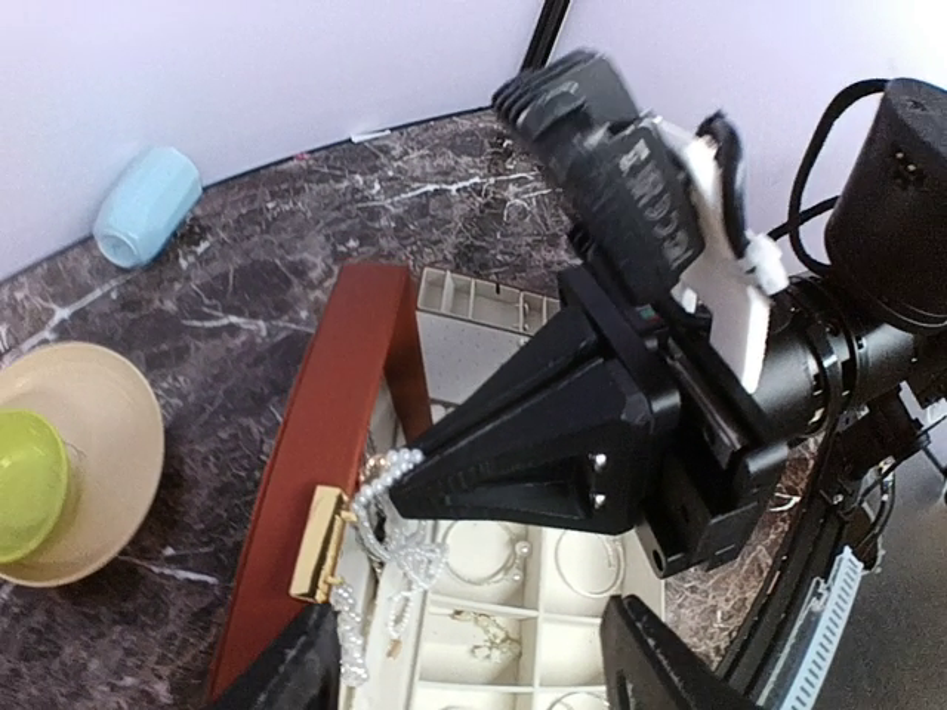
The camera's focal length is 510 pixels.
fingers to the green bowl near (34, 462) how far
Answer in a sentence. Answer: The Euclidean distance from the gripper fingertips to the green bowl near (34, 462) is 0.372 metres.
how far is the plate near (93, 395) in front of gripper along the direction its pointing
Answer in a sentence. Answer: For the fingertips to be even with the plate near (93, 395), the arm must advance 0.229 metres.
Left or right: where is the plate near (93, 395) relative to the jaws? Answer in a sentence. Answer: With the gripper as reference, the plate near (93, 395) sits to the left.
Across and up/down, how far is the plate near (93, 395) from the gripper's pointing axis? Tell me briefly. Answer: It's 0.300 metres to the left and 0.077 metres down.
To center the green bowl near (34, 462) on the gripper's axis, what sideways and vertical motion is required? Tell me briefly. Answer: Shift 0.322 metres to the left and 0.098 metres down.
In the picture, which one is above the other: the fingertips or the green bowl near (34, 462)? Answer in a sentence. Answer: In the picture, the green bowl near (34, 462) is above the fingertips.
